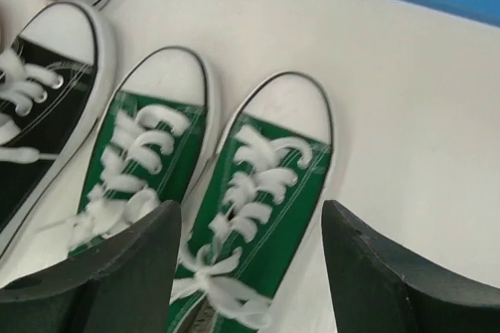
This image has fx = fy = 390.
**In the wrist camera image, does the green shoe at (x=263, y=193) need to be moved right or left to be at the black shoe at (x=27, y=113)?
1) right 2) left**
2)

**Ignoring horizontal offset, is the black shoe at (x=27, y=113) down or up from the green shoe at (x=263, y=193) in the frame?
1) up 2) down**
1)

